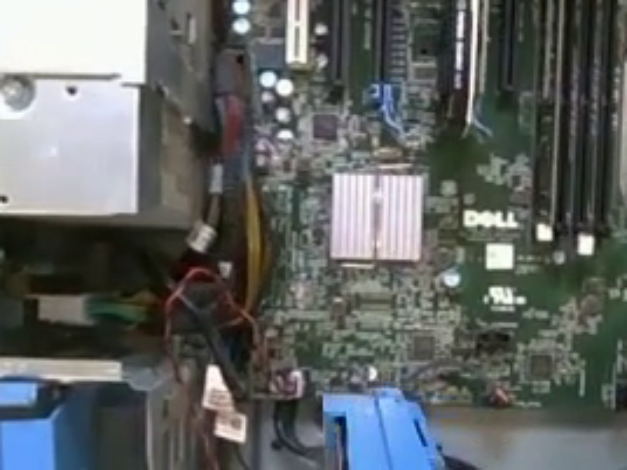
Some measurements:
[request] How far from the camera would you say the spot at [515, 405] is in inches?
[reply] 17.9
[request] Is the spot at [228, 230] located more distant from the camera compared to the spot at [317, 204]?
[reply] no
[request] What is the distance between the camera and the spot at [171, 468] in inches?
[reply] 14.5
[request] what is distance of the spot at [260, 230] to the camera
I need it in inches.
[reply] 15.5
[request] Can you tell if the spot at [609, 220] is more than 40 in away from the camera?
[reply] no
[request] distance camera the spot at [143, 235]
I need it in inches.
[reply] 18.2
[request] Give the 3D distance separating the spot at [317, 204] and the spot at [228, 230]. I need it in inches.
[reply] 3.1
